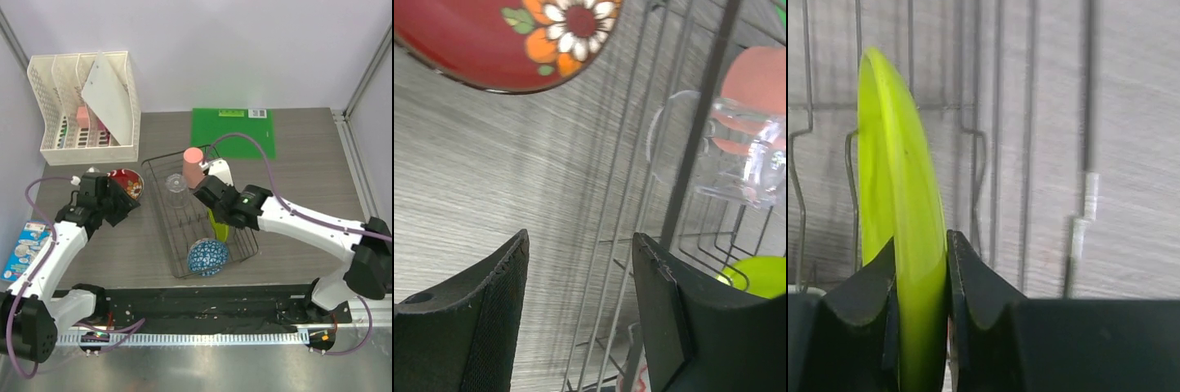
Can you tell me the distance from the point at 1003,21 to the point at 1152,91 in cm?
12.0

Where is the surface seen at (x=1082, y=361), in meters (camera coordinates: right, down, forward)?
(0.007, 0.013, 0.032)

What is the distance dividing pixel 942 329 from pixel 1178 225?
28.1 cm

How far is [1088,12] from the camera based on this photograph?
0.282 meters

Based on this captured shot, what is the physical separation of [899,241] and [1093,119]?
0.233 meters

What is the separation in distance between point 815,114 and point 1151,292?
11.19 inches

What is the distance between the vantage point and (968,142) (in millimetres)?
279

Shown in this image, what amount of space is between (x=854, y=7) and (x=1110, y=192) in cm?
21.8

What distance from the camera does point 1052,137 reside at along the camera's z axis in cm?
29.2

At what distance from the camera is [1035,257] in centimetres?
30.6

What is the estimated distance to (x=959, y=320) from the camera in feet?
0.248

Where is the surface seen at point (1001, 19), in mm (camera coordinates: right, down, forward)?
(11, -117, 269)

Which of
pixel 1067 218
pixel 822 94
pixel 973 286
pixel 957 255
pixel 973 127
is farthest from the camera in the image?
pixel 1067 218

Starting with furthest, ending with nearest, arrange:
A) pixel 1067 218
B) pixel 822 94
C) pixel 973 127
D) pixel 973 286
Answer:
pixel 1067 218 > pixel 973 127 > pixel 822 94 > pixel 973 286

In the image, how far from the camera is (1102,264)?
0.320 metres

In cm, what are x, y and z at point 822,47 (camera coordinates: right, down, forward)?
(-10.2, -9.4, 24.5)

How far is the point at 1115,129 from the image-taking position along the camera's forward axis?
0.993 feet

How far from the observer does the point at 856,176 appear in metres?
0.265

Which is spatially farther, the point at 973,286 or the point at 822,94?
the point at 822,94

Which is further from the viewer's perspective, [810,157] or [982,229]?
[982,229]

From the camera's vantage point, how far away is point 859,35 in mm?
249

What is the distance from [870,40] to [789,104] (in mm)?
66

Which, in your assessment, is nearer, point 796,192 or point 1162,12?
point 796,192
